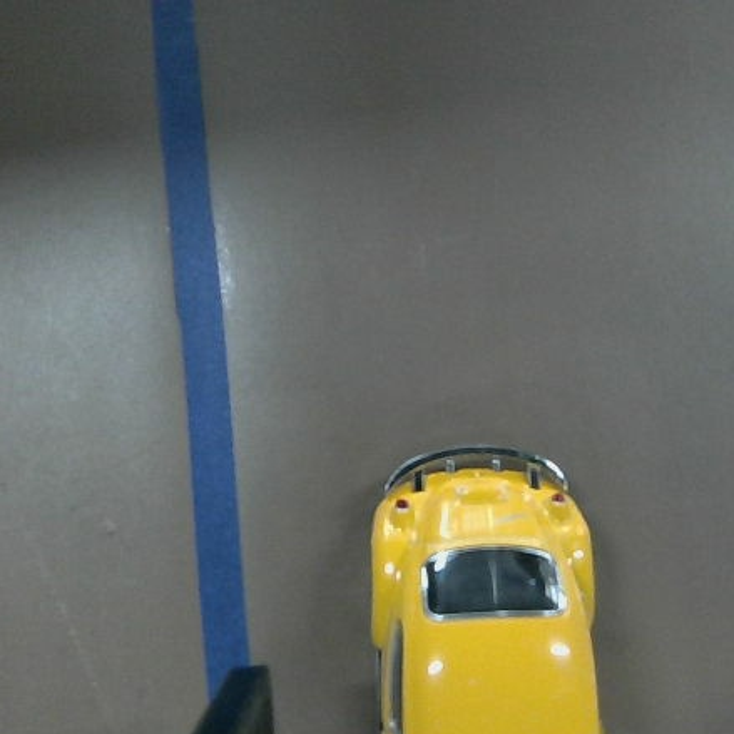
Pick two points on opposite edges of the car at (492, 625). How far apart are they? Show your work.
Physical size ≈ 4.6 cm
Endpoints: (371, 632), (592, 620)
Size in the image = √((592 − 371)² + (632 − 620)²) = 221 px
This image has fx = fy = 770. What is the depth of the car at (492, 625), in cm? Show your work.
Distance = focal length × physical size / size in the image = 770 × 4.6 / 221 = 16.0 cm
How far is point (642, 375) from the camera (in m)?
0.191
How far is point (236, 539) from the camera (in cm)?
18.0
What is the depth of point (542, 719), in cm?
14.2
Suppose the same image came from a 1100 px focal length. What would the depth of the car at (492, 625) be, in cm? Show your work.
Distance = focal length × physical size / size in the image = 1100 × 4.6 / 221 = 22.9 cm
